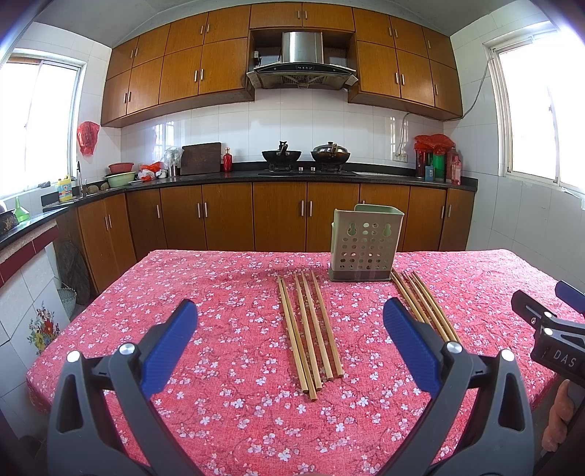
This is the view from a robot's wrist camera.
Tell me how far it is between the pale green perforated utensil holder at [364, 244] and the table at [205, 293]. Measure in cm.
30 centimeters
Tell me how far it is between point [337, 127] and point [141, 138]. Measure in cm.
206 centimeters
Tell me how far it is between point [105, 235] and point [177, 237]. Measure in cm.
61 centimeters
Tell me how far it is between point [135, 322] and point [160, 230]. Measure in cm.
157 centimeters
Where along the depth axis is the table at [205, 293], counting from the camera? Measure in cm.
37 centimeters
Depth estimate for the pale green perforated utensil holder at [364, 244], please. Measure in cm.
40 centimeters
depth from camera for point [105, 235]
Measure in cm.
127 centimeters
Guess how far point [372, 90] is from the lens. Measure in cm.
143 centimeters
